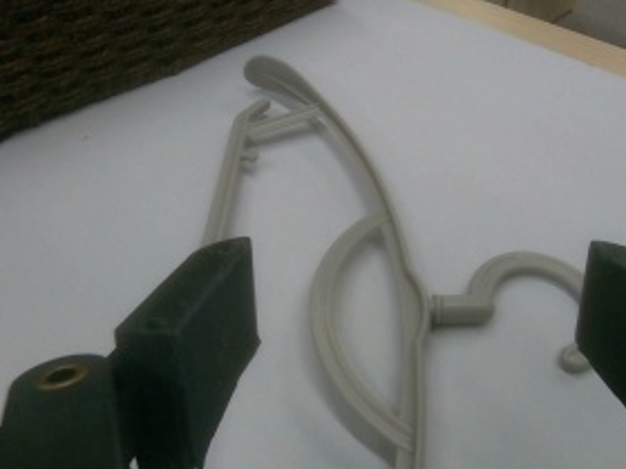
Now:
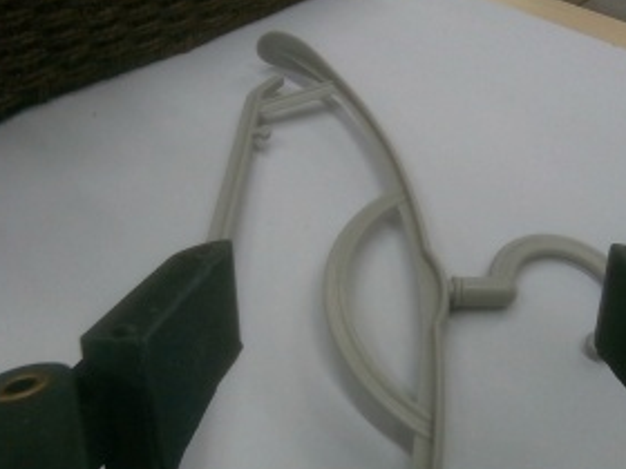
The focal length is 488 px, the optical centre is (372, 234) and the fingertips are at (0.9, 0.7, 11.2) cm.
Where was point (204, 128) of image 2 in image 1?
[193, 151]
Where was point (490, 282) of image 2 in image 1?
[469, 299]
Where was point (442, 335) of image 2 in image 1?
[423, 351]
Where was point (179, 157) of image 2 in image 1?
[169, 180]
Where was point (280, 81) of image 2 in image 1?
[267, 104]
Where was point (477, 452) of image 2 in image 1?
[457, 464]
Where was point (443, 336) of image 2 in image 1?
[424, 352]
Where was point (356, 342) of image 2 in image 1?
[341, 360]
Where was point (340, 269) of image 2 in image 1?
[326, 288]
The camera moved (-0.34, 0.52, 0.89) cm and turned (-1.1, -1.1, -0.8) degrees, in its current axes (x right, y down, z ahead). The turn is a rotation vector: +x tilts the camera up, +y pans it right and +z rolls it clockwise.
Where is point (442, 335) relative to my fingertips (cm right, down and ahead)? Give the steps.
Same point in image 1: (423, 351)
Lens distortion: small, but the parallax is too slight for a reliable depth
Estimated depth ≈ 19.6 cm
Right of the camera = (x - centre x) · depth / focal length = (442 - 372) · 19.6 / 488 = 2.8 cm
Down from the camera = (y - centre y) · depth / focal length = (335 - 234) · 19.6 / 488 = 4.1 cm
Offset = (right, down, depth) - fingertips = (2.8, 4.1, 19.6) - (0.9, 0.7, 11.2) = (1.9, 3.4, 8.4) cm
If I closed now, would that point be between the fingertips? no
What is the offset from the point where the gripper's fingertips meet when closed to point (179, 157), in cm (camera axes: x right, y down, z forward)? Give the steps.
Same point in image 1: (169, 180)
Lens distortion: small
With the camera's turn undone = (169, 180) rotated by (1.1, 1.1, 0.8) degrees = (180, 168)
Shift in y = 168 - 157 = 11 px
Pixels from centre = 168 - 234 = -66 px
Depth = (focal length · move down - pixels from centre · move ahead) / shift = (488 · 0.52 - (-66) · 0.89) / 11 = (253.76 - (-58.74)) / 11 = 312.5 / 11 = 28.4 cm
Right of the camera = (x - centre x) · depth / focal length = (179 - 372) · 28.4 / 488 = -11.2 cm
Down from the camera = (y - centre y) · depth / focal length = (157 - 234) · 28.4 / 488 = -4.5 cm
Offset = (right, down, depth) - fingertips = (-11.2, -4.5, 28.4) - (0.9, 0.7, 11.2) = (-12.1, -5.2, 17.2) cm
If I closed now, would that point be between the fingertips? no
